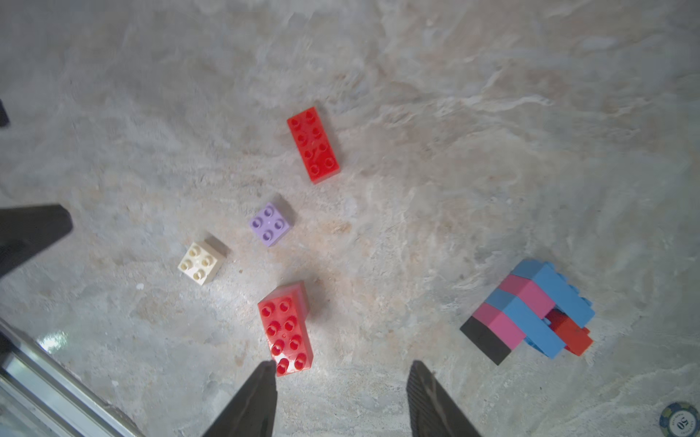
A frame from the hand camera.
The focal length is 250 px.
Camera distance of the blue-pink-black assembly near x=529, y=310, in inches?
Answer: 9.1 in
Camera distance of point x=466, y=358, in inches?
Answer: 10.5 in
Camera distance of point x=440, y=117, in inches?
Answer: 10.3 in
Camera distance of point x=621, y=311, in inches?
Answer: 10.2 in
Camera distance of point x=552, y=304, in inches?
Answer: 9.1 in
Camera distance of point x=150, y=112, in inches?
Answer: 10.8 in
